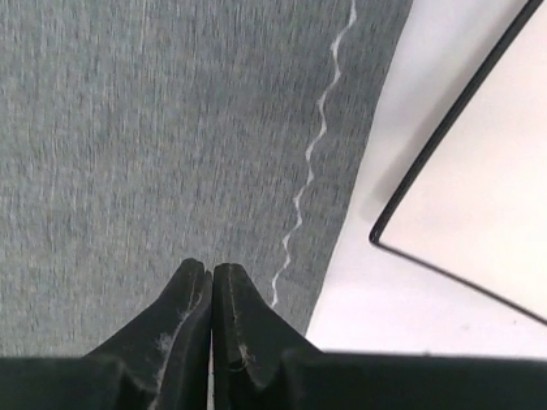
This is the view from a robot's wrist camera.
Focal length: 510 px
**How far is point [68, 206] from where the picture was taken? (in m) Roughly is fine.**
About 0.22 m

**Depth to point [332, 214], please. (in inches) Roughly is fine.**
About 9 in

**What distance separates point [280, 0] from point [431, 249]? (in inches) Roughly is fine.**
About 5 in

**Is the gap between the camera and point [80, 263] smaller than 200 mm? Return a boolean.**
False

